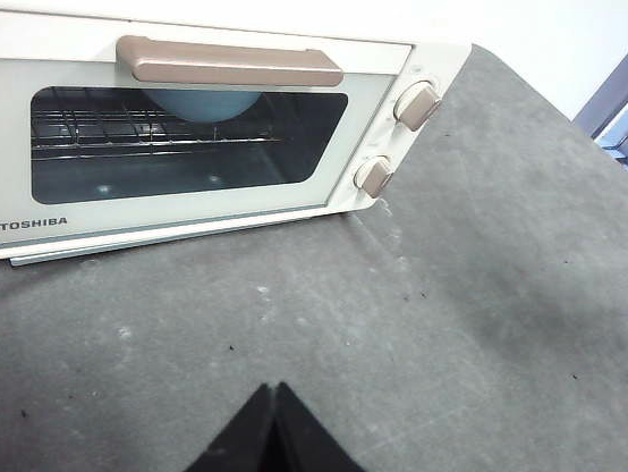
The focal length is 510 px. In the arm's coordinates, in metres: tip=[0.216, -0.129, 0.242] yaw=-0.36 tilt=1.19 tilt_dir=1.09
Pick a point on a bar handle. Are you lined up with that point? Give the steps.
Bar handle: at (229, 62)
Going straight down, the gripper lands: below the image
Error right in the image ~ -0.024 m
Error up in the image ~ 0.213 m
Image right, in the arm's axes = (cos(yaw), sin(yaw)) = (cos(-0.36), sin(-0.36)) = (0.936, -0.352)
Image up, in the arm's axes = (-sin(yaw), cos(yaw)) = (0.352, 0.936)
Move = error right * image right + error up * image up = -0.024 * (0.936, -0.352) + 0.213 * (0.352, 0.936) = (0.053, 0.208) m
Target = tip + move = (0.216, -0.129) + (0.053, 0.208) = (0.269, 0.079) m
Length of the move = sqrt(0.053**2 + 0.208**2) = 0.215 m
Lined up (within 0.02 m)? 0.215 >= 0.02, so no
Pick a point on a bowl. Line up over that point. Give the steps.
Bowl: at (201, 104)
Going straight down, the gripper lands: below the image
Error right in the image ~ -0.034 m
Error up in the image ~ 0.250 m
Image right, in the arm's axes = (cos(yaw), sin(yaw)) = (cos(-0.36), sin(-0.36)) = (0.936, -0.352)
Image up, in the arm's axes = (-sin(yaw), cos(yaw)) = (0.352, 0.936)
Move = error right * image right + error up * image up = -0.034 * (0.936, -0.352) + 0.250 * (0.352, 0.936) = (0.056, 0.246) m
Target = tip + move = (0.216, -0.129) + (0.056, 0.246) = (0.272, 0.117) m
Length of the move = sqrt(0.056**2 + 0.246**2) = 0.252 m
Already lined up (within 0.02 m)? 0.252 >= 0.02, so no
